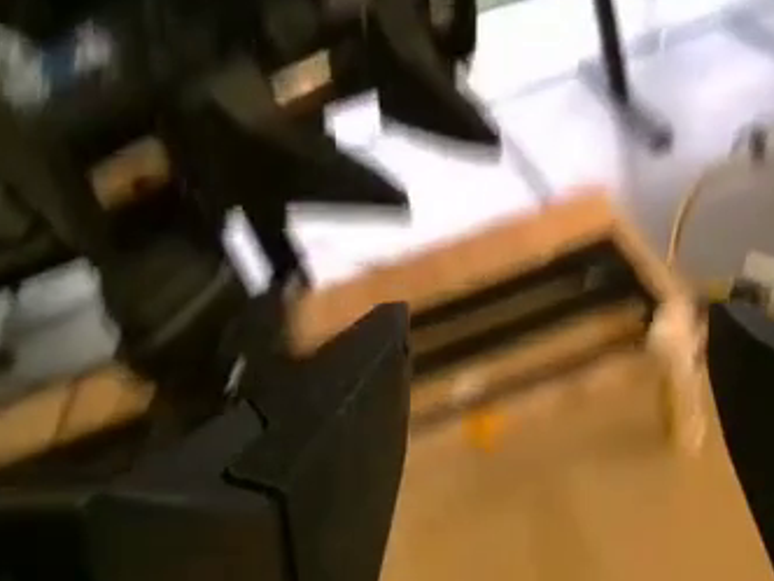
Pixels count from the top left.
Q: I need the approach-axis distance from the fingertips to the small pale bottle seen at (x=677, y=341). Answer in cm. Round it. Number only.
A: 19
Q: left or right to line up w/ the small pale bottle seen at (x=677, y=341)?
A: right
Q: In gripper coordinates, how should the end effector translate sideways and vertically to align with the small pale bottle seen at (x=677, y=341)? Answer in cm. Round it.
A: right 7, down 11
